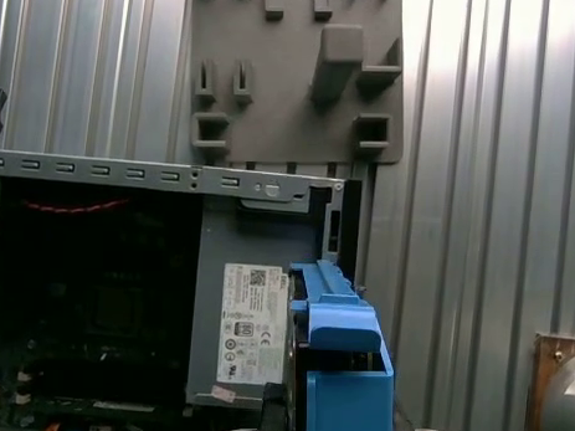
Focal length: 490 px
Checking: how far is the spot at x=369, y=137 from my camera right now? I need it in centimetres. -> 45 cm
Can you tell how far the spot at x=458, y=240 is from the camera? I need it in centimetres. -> 48 cm
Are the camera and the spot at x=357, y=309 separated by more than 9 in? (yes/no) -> No
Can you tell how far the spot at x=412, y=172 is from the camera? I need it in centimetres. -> 48 cm
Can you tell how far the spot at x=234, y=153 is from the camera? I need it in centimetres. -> 47 cm
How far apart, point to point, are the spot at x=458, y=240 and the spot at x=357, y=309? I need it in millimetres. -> 392 mm
